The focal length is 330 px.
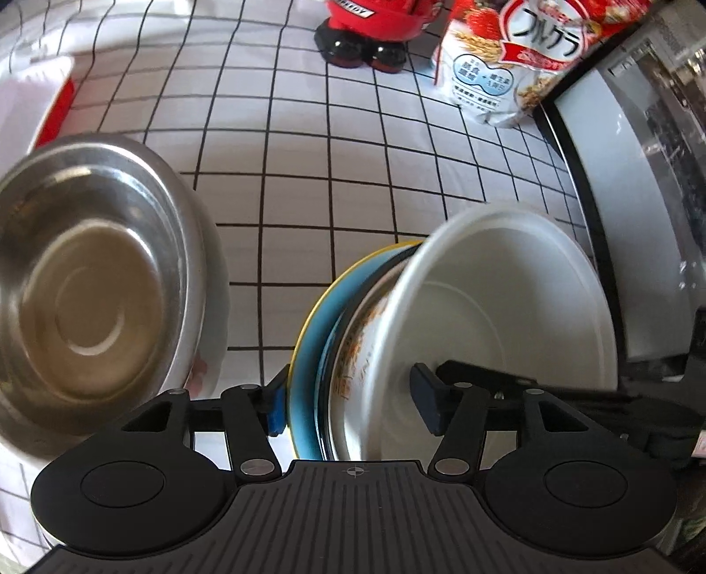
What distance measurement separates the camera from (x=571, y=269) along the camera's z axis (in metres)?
0.147

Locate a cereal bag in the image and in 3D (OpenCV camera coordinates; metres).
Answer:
(507, 61), at (0.137, -0.204, 0.216)

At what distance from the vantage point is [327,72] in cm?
25.5

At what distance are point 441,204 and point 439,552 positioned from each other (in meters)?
0.253

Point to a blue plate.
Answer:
[308,345]

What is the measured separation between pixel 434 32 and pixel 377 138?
197mm

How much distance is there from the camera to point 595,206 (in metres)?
0.283

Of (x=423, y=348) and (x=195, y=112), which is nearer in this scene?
(x=423, y=348)

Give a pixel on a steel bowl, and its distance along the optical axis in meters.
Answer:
[88, 282], 0.156 meters

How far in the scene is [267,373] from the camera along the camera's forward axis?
18.8 cm

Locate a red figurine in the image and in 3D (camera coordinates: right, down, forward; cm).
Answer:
(366,31), at (1.1, -21.8, 21.4)

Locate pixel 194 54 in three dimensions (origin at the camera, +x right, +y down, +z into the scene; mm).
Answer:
(-145, -217, 218)

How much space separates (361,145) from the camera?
245 millimetres

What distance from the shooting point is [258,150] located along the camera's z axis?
8.55 inches

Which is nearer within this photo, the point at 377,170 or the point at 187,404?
the point at 187,404

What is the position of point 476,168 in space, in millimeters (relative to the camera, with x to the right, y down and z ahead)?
(117, -117, 282)

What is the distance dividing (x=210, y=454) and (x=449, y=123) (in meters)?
0.339

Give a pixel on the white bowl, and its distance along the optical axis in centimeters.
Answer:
(507, 309), 16.4 centimeters

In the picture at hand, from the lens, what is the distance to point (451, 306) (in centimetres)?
16.3

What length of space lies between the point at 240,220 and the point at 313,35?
0.221m

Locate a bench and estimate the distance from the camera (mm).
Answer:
(335,146), 238 mm

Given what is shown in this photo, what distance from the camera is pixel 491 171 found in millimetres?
288
